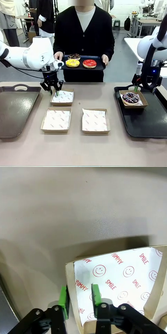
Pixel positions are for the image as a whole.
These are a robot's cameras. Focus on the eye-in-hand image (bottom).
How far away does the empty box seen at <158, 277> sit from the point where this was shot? 6.5in
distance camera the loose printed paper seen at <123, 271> 6.9in
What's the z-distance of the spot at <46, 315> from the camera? 3.6in
